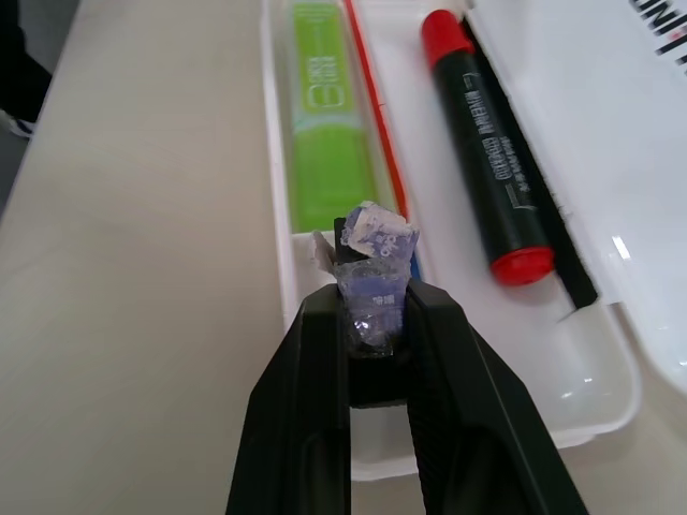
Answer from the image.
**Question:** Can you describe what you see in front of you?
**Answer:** An open white plastic case sits on a pale beige surface, with a bright green item and a black marker with red ends inside it. My black gripper reaches in from the bottom of the view with a small purple and white piece between its fingers. Something dark and a bit of a shoe show at the top left.

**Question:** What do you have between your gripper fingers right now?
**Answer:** A small, crumpled-looking purple and white piece

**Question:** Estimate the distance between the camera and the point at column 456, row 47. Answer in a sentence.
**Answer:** The point at column 456, row 47 sits 16.5 cm from the camera.

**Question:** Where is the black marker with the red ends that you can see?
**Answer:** It is in the open white plastic case, to the right of the green item.

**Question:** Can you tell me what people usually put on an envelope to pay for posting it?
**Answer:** A postage stamp

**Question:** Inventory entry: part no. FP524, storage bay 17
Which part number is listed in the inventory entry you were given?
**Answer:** The part number listed is FP524.

